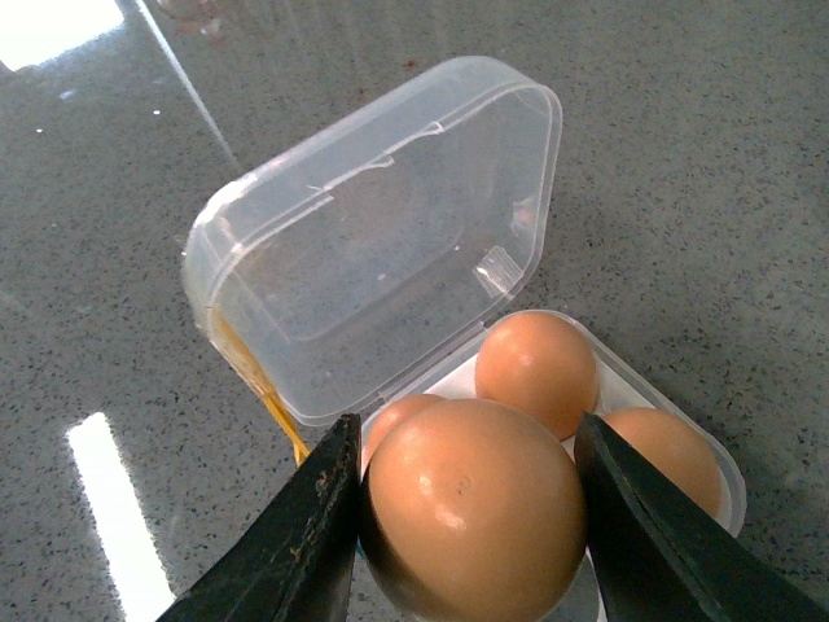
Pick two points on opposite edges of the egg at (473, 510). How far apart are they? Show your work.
Real size ≈ 3.7 cm
Opposite edges: (362, 510), (584, 510)
Size in pixels = 584 - 362 = 222 px
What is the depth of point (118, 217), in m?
0.35
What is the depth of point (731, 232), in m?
0.24
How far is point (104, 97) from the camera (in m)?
0.46
